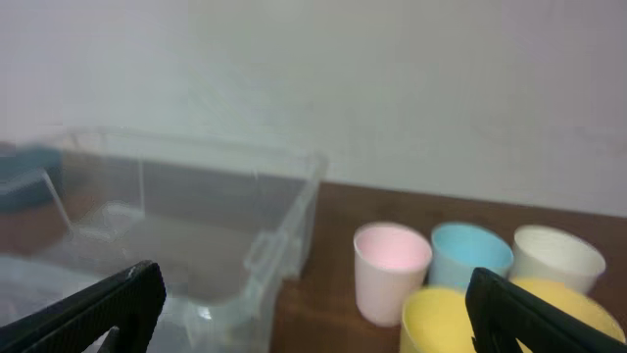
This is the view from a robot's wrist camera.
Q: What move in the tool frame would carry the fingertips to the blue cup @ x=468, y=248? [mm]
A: The gripper should go 176 mm right, 151 mm down and 218 mm forward.
